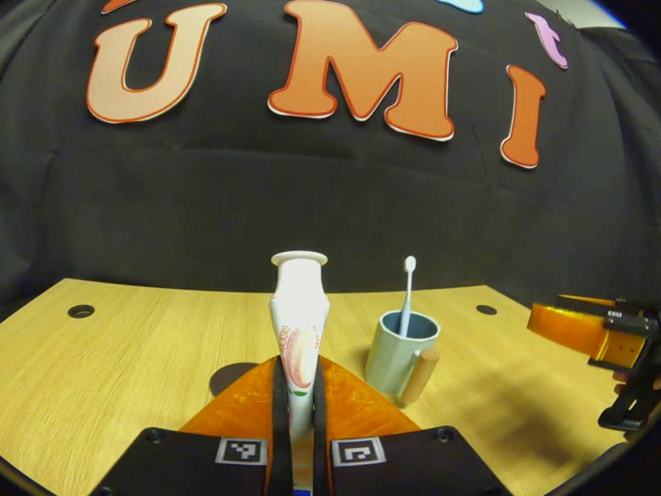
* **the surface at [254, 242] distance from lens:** 53.1 centimeters
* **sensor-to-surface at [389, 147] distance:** 51.3 centimeters
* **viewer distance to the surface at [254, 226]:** 51.9 centimeters
